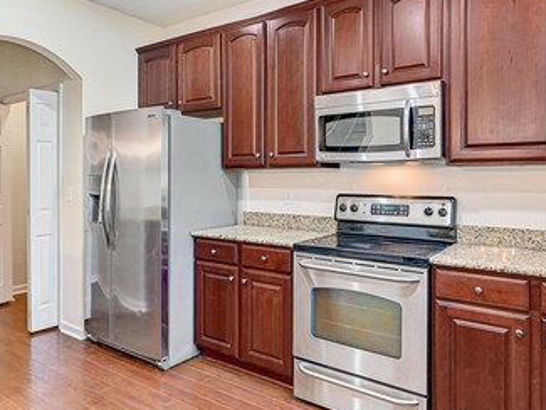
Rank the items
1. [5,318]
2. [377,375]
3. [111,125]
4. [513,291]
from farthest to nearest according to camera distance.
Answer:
[5,318] → [111,125] → [377,375] → [513,291]

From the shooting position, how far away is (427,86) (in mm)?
2583

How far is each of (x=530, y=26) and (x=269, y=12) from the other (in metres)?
1.68

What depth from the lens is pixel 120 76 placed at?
3.89 meters

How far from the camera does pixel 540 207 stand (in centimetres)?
262

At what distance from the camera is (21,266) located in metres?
4.94

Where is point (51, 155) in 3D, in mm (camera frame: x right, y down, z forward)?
(-1933, -434, 3913)

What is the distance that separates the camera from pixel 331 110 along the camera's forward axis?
2.93m

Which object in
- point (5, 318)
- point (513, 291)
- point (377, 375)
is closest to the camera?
point (513, 291)

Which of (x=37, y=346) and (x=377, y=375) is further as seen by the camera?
(x=37, y=346)

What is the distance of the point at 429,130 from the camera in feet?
8.55

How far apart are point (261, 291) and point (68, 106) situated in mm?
2286

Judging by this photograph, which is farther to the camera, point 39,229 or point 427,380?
point 39,229

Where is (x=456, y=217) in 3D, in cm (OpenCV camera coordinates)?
(107, 7, 285)

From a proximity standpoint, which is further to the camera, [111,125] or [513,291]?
[111,125]

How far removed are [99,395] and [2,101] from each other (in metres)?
3.15

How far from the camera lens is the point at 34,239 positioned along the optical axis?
12.6ft

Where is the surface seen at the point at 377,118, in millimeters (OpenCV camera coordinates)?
(598, -511, 2768)

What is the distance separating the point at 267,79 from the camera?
322cm

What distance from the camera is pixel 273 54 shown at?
10.5 feet

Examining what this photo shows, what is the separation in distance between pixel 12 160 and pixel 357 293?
3.85m

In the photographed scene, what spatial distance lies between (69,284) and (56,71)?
6.07 ft

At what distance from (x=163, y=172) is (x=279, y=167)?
0.80 metres
